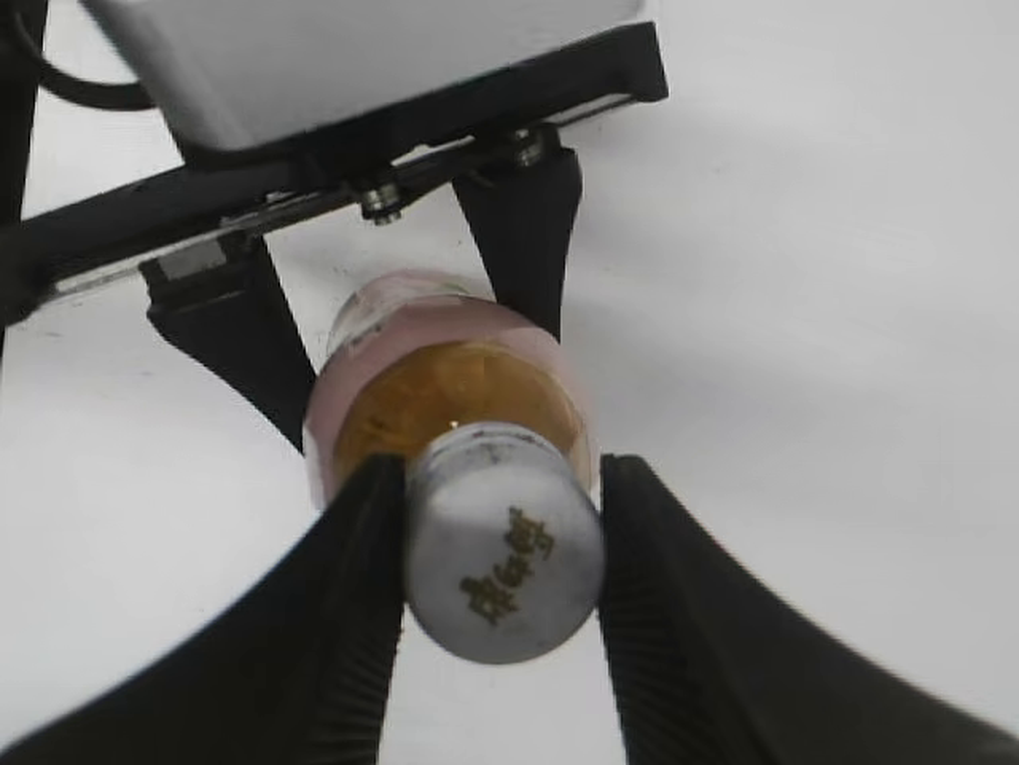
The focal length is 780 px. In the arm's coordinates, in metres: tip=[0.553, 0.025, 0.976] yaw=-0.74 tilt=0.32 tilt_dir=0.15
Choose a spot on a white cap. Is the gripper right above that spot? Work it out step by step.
White cap: at (505, 561)
Spot straight below the gripper: (505, 517)
Gap right in the image ≈ -0.003 m
Gap up in the image ≈ -0.003 m
Image right, in the arm's axes = (cos(yaw), sin(yaw)) = (cos(-0.74), sin(-0.74)) = (0.738, -0.674)
Image up, in the arm's axes = (-sin(yaw), cos(yaw)) = (0.674, 0.738)
Move = gap right · image right + gap up · image up = -0.003 · (0.738, -0.674) + (-0.003) · (0.674, 0.738) = (-0.004, 0.000) m
Target = tip + move = (0.553, 0.025) + (-0.004, 0.000) = (0.549, 0.025) m
Length of the move = √((-0.004)² + 0.000²) = 0.004 m
Lined up (within 0.02 m)? 0.004 < 0.02, so yes
